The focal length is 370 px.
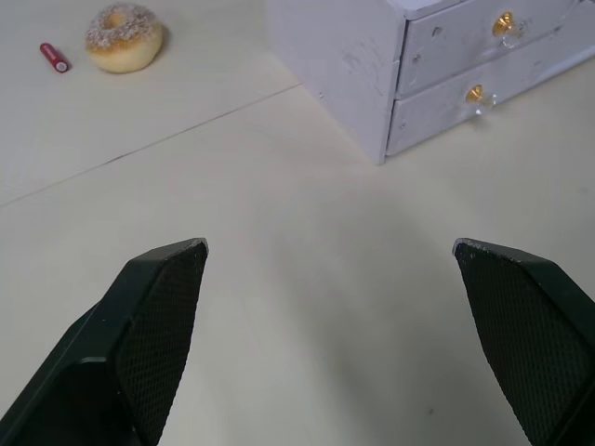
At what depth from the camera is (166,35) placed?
17.03 inches

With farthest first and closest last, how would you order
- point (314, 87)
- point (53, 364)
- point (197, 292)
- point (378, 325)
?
point (314, 87) → point (378, 325) → point (197, 292) → point (53, 364)

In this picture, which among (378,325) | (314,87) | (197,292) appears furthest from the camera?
(314,87)

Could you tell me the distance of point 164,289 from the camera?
0.233 feet

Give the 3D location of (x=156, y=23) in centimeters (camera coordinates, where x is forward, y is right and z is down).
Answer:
(38.9, -15.0, -21.2)

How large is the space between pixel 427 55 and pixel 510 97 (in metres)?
0.13

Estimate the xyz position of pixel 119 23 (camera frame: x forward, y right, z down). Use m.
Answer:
(0.379, -0.185, -0.207)

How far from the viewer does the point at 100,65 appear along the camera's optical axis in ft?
1.26

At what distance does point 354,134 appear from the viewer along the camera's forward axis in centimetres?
30.6

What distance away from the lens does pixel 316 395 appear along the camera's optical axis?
0.667 feet

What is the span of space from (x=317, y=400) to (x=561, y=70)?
34.6cm

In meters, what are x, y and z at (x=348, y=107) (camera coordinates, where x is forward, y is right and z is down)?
(0.293, 0.041, -0.092)

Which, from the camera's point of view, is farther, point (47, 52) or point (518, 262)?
point (47, 52)

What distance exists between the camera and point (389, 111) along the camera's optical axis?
0.813 ft

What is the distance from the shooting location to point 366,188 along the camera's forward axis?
29.0cm

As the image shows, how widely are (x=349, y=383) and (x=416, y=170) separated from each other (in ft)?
0.56

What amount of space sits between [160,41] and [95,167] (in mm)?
163

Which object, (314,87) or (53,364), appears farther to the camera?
(314,87)

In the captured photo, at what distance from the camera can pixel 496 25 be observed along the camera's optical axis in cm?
22.9

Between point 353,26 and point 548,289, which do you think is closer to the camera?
point 548,289

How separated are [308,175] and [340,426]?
0.19m

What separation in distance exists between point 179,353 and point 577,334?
0.07m

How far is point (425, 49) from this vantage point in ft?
0.71
